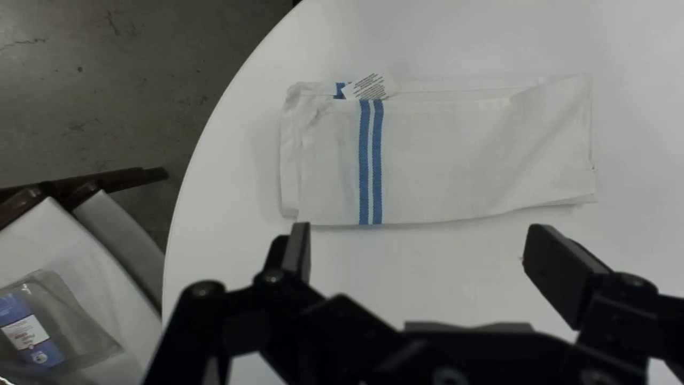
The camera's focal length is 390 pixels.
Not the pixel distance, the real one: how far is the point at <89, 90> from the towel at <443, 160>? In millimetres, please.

1098 mm

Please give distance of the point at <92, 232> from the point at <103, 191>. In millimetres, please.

74 mm

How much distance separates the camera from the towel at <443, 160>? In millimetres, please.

436 mm

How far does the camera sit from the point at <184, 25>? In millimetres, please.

1121 mm

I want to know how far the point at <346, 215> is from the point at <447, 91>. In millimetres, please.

177 mm

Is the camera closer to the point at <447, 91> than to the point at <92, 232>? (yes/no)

yes

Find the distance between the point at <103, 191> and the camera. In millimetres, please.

692 mm

